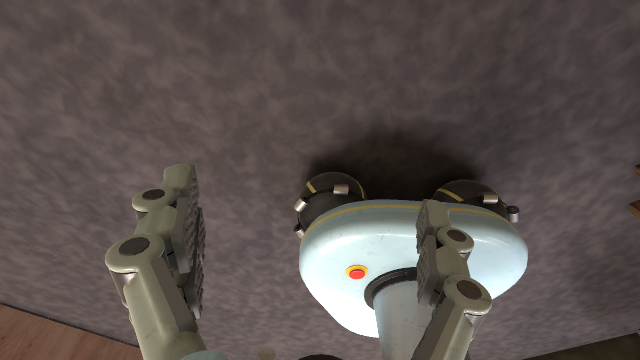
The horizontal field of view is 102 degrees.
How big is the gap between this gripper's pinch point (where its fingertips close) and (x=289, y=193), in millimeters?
634

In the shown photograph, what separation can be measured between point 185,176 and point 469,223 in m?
0.527

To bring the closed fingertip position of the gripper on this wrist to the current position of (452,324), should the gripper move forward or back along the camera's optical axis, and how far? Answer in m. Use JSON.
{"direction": "back", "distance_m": 0.066}

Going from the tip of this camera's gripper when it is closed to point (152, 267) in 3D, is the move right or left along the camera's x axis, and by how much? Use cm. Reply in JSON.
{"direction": "left", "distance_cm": 4.2}

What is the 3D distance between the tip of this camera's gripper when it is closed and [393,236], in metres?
0.393

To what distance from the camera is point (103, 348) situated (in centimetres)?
131.2

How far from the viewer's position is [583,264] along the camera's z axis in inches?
38.90

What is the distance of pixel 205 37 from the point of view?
20.66 inches

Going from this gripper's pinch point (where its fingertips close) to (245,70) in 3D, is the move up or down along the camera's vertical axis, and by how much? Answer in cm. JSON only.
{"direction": "up", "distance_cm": 24.8}

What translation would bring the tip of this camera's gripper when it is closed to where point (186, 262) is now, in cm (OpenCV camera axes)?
(-4.2, 1.4, -5.3)

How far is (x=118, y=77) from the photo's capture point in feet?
1.874

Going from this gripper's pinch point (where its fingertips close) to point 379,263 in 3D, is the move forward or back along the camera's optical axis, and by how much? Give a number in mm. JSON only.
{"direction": "forward", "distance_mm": 404}

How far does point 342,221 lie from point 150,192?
43.4 centimetres

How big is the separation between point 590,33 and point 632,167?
1.483 ft

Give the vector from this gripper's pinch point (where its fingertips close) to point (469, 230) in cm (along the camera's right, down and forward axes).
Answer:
(28.7, 8.1, 35.5)

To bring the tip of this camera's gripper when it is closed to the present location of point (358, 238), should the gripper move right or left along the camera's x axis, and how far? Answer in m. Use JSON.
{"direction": "right", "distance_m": 0.078}

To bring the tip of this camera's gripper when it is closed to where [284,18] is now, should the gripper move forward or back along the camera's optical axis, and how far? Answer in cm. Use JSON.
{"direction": "forward", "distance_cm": 36.0}

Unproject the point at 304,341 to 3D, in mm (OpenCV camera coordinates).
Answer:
(-82, 854, 1396)

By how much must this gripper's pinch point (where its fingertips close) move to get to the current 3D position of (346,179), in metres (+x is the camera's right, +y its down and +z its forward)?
(0.068, -0.016, 0.490)

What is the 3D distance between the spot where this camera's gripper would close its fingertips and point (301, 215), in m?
0.495
